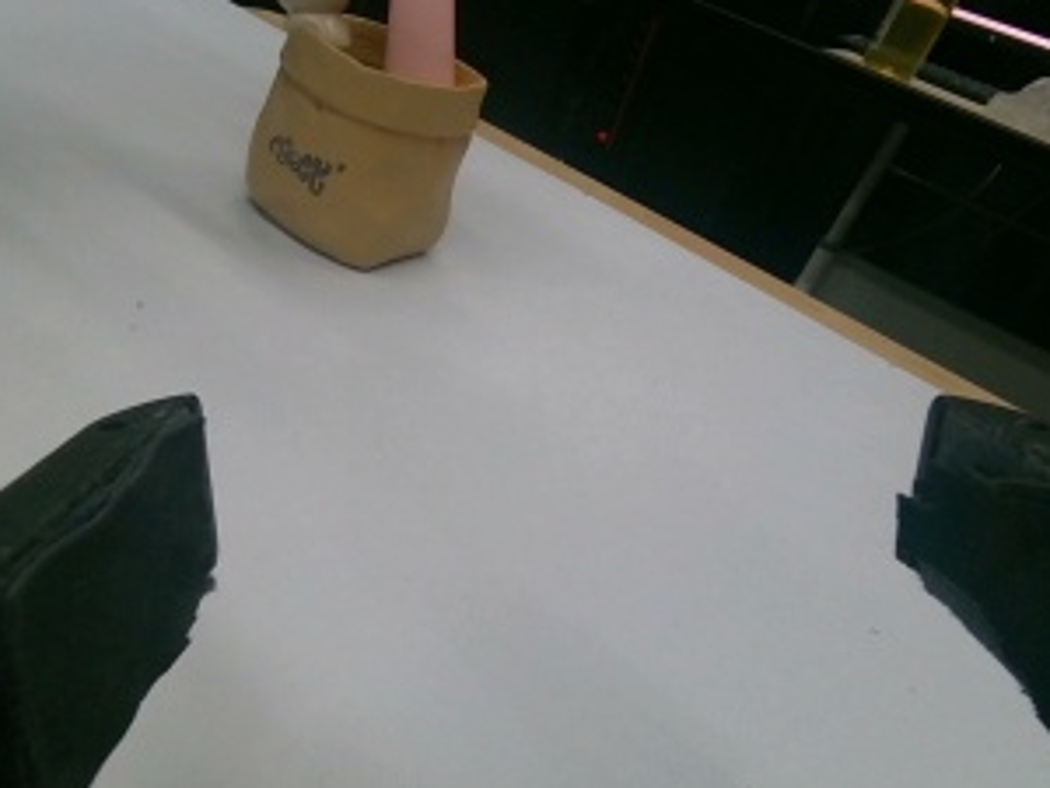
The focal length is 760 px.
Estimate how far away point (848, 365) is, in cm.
37.7
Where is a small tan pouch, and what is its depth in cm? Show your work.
Location: (358, 138)
Endpoints: (265, 111), (454, 174)
Size in pixels = sqrt((454 - 265)^2 + (174 - 111)^2) = 199 px
Actual size: about 7.6 cm
Depth = focal length * actual size / size in pixels = 760 * 7.6 / 199 = 29.0 cm
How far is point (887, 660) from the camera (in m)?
0.212
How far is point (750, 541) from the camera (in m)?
0.237
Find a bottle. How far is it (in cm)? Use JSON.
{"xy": [901, 33], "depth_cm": 110.6}
